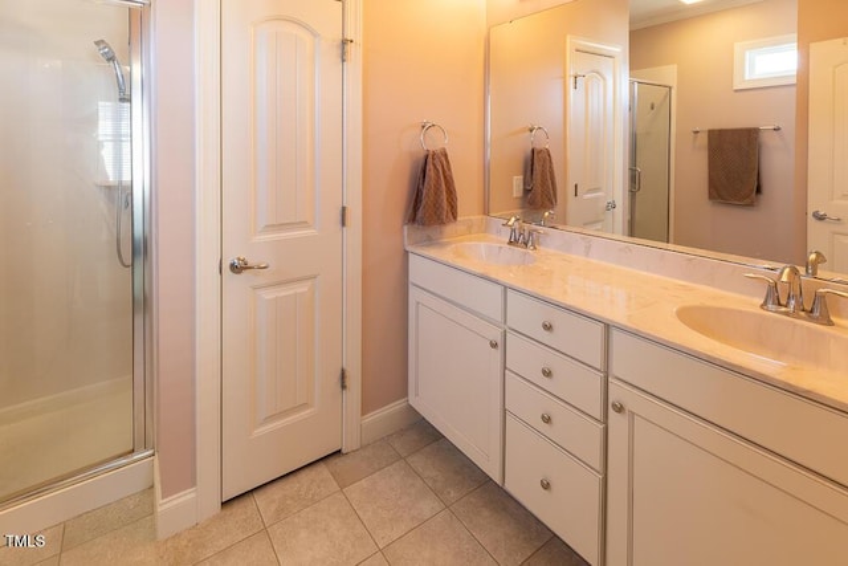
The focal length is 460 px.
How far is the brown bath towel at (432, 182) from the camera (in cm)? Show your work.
Edge pixels: (433, 148), (433, 226)
Actual size ≈ 34.8 cm
Apparent size = 226 − 148 = 78 px
Depth = focal length × actual size ÷ apparent size = 460 × 34.8 ÷ 78 = 205.2 cm
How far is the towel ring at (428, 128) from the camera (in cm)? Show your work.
Edge pixels: (428, 120), (428, 150)
Actual size ≈ 13.7 cm
Apparent size = 150 − 120 = 30 px
Depth = focal length × actual size ÷ apparent size = 460 × 13.7 ÷ 30 = 210.1 cm
